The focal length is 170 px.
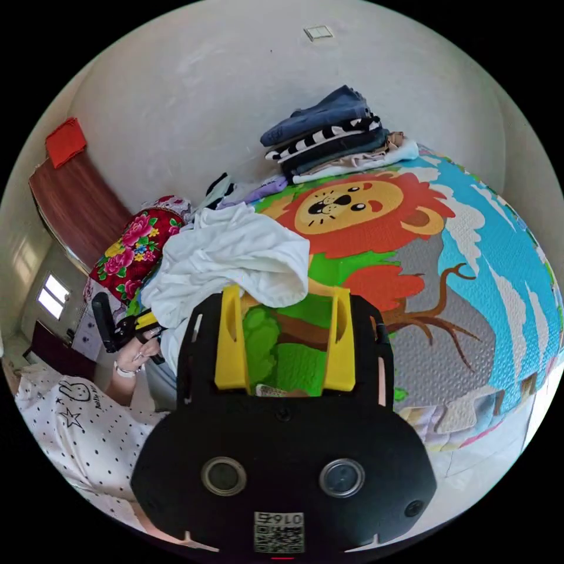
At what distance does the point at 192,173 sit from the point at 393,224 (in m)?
1.22

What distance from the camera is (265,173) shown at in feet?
2.82

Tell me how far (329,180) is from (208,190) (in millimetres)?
873

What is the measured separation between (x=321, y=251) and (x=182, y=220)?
3.693 feet

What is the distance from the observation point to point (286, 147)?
48.6 centimetres

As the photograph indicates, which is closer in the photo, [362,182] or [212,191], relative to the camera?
[362,182]

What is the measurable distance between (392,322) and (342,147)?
0.56 meters

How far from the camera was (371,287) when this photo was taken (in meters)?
0.20

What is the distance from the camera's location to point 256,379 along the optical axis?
0.19 m

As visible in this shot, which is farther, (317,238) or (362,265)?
(317,238)

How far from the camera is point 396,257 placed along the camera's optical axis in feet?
0.66

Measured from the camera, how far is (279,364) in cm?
18.9

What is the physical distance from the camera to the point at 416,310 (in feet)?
0.49

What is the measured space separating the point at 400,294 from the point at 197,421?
0.21m

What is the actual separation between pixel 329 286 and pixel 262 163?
0.95 meters

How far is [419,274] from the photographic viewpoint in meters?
0.17

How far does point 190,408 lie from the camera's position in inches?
1.75

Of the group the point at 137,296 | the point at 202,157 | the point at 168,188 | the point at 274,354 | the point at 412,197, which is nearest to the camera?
the point at 274,354

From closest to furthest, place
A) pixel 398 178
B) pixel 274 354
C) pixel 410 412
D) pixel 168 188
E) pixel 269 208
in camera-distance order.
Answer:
pixel 410 412, pixel 274 354, pixel 398 178, pixel 269 208, pixel 168 188

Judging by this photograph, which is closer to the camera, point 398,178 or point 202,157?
point 398,178

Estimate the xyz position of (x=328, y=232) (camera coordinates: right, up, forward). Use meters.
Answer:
(0.083, 0.102, 0.300)

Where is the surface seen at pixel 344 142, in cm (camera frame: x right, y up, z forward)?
(19.1, 45.7, 38.9)

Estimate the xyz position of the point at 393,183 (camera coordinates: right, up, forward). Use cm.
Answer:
(27.8, 26.1, 31.9)
